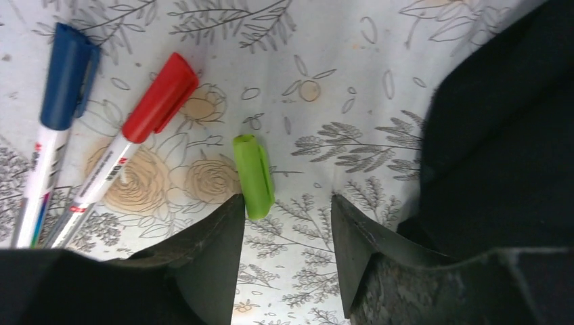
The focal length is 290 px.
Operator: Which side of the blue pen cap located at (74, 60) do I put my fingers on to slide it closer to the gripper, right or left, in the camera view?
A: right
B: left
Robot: B
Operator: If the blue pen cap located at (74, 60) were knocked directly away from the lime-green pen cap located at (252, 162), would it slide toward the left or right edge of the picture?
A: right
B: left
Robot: B
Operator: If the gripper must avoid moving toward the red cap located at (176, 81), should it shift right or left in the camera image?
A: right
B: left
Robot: A
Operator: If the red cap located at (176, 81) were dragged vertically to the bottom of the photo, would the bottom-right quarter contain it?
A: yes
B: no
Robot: B
